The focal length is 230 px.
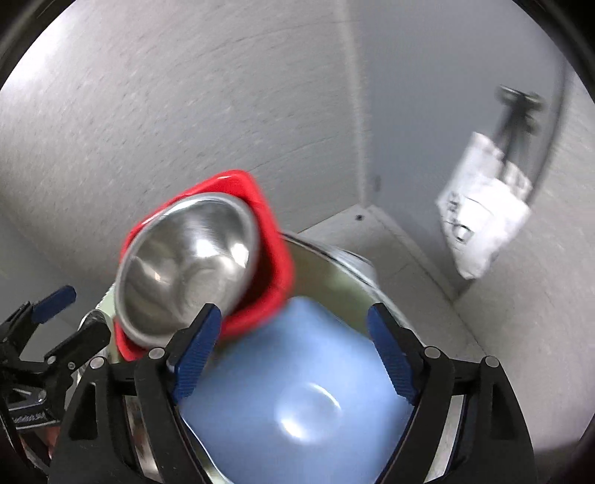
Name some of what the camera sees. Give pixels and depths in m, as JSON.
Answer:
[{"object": "square light-blue plastic dish", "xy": [298, 402], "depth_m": 0.191}]

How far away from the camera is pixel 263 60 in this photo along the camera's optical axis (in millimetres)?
721

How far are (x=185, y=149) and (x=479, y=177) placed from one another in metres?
1.113

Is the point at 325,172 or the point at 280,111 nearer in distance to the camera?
the point at 280,111

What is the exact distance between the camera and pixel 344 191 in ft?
4.643

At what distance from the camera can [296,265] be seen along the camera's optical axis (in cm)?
28.2

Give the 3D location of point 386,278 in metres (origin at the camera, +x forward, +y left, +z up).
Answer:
(1.181, -0.505, -0.197)

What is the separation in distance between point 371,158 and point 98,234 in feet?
5.136

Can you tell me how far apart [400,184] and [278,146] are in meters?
0.668

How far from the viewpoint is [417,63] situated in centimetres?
58.8

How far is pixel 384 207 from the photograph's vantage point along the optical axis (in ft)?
4.486

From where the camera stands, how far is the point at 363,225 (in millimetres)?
1413

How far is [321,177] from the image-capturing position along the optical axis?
126.7cm

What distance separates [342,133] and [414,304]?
3.242ft

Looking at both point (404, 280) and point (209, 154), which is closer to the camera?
point (209, 154)

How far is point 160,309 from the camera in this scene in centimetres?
24.3

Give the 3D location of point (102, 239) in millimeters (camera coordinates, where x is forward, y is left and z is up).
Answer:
(901, 996, 14)

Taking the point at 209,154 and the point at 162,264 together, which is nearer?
the point at 162,264
